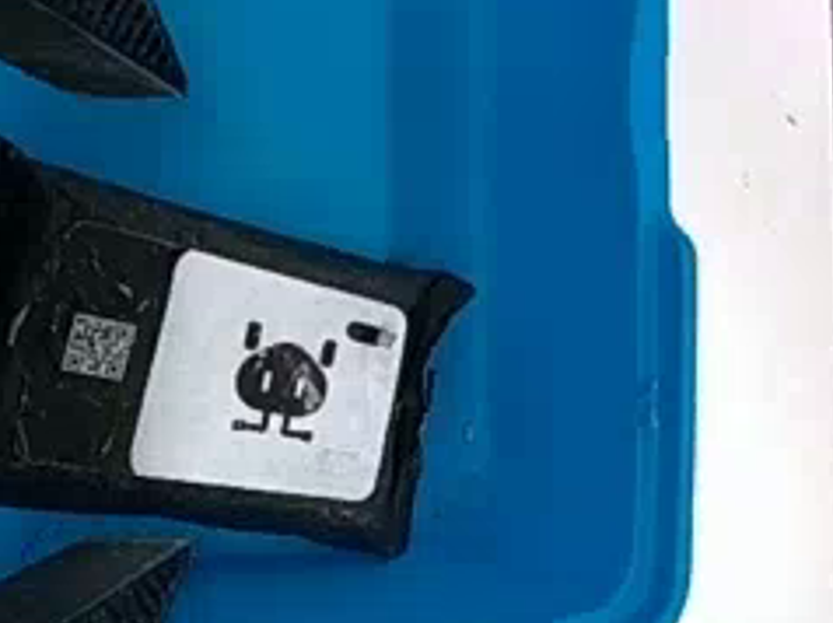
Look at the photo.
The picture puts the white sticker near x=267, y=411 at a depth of 20 centimetres.
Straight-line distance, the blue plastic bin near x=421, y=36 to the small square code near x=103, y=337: 14 centimetres.
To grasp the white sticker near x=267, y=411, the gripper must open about 7 centimetres.
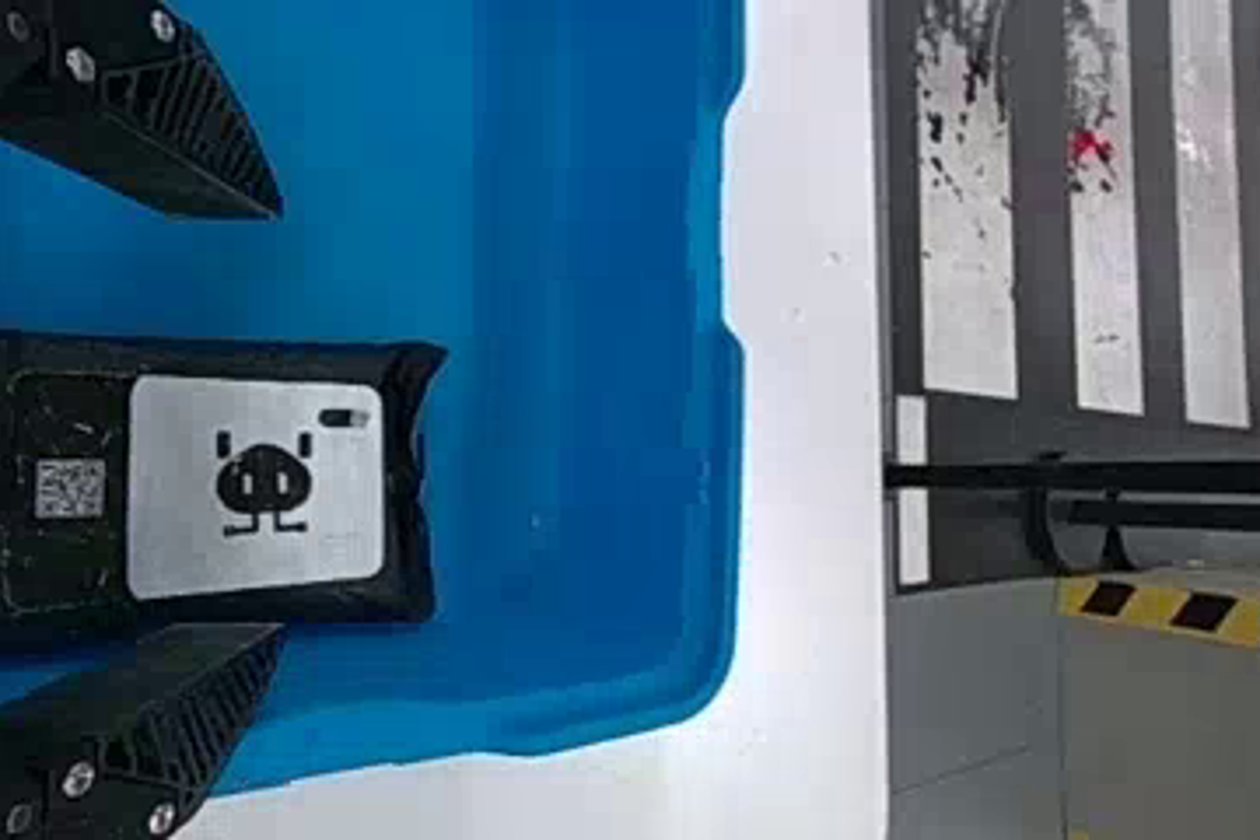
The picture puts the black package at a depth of 20 centimetres.
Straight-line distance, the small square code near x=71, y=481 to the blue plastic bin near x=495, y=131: 18 centimetres.
